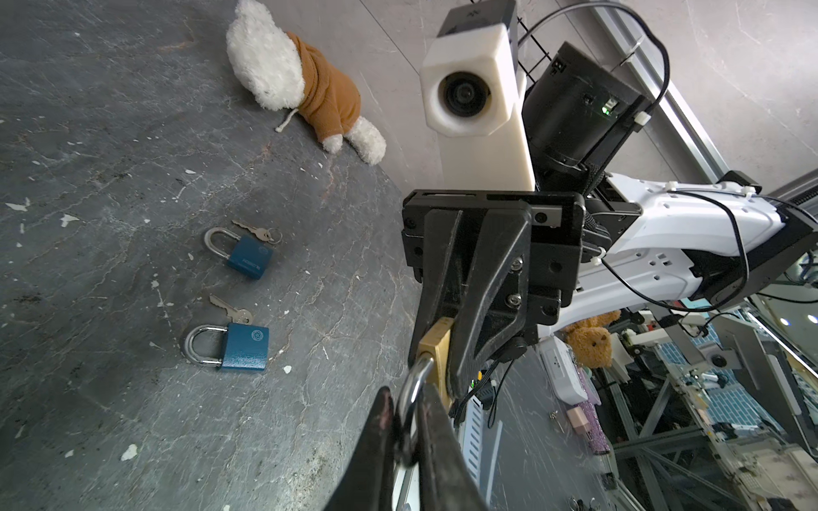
Based on the photo, is the blue padlock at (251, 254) too wide to grip with fingers that open to 6 cm? no
what sideways direction should the blue padlock move in to be centred in the image horizontally? right
